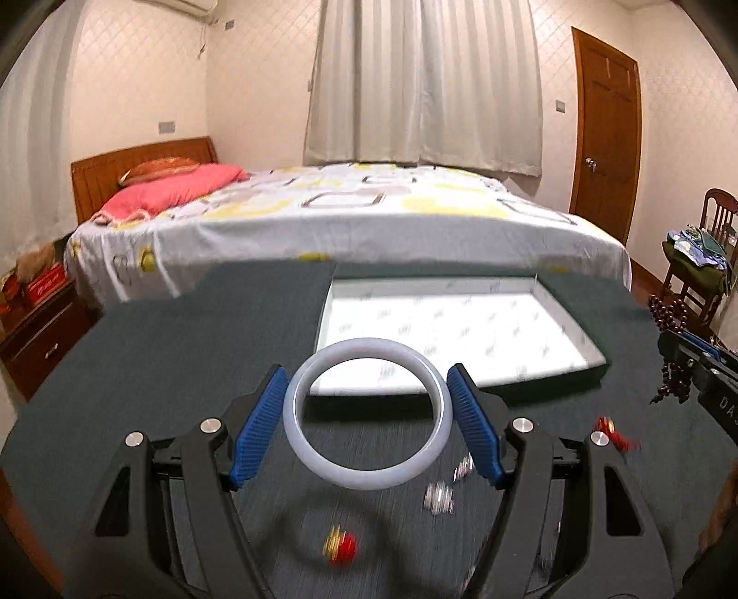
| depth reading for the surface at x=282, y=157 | 186 cm |
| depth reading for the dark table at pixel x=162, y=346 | 31 cm |
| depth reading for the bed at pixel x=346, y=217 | 59 cm |
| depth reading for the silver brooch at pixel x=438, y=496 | 16 cm |
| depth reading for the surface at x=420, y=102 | 153 cm |
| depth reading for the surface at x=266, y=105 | 165 cm |
